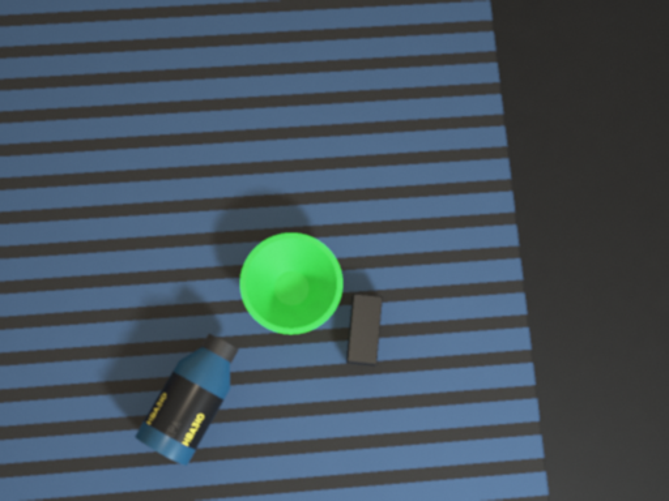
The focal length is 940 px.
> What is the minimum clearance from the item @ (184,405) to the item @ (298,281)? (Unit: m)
0.03
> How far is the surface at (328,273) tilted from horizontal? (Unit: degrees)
49
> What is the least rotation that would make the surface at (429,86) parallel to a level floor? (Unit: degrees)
0
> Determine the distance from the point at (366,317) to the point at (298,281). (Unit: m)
0.07
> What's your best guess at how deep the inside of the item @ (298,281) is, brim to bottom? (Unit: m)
0.03
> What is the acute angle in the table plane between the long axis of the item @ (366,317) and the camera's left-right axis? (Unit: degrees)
84
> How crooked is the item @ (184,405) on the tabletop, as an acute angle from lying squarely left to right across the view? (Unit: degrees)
61
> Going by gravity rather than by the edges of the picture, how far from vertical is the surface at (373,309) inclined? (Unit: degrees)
90
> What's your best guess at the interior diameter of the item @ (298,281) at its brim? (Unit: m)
0.08
